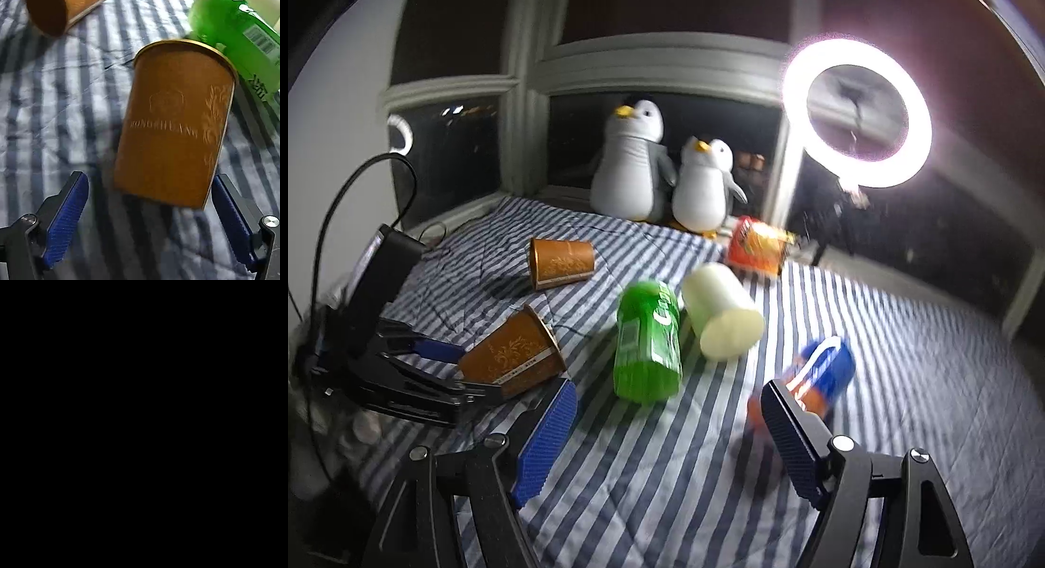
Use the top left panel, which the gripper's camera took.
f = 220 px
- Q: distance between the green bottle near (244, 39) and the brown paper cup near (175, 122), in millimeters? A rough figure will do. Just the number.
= 125
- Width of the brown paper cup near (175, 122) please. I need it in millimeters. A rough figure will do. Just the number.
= 57
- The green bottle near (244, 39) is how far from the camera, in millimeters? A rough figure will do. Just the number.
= 181
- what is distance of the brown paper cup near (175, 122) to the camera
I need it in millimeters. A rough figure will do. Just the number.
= 110
